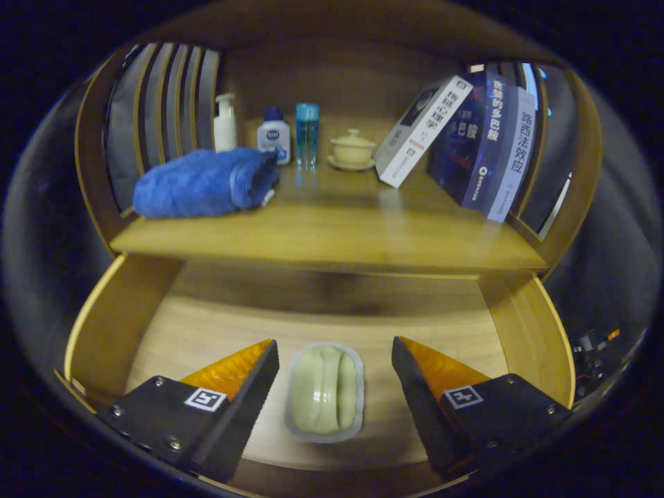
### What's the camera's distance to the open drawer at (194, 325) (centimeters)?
Around 21.6 cm.

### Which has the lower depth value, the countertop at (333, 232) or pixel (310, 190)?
The countertop at (333, 232).

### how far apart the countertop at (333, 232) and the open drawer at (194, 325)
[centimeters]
Around 20.2 cm.

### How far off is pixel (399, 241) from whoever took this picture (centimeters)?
Around 20.7 cm.

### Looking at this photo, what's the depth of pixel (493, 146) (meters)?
Around 0.214 m.

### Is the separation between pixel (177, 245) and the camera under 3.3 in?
No.

